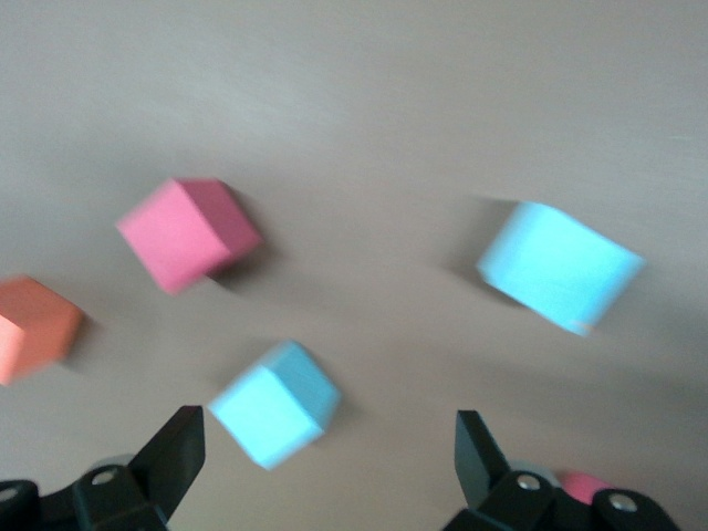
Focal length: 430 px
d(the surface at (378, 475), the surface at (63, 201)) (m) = 0.369
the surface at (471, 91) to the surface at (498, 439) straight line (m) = 0.272
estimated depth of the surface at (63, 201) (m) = 0.376
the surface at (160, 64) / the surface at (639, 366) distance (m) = 0.436
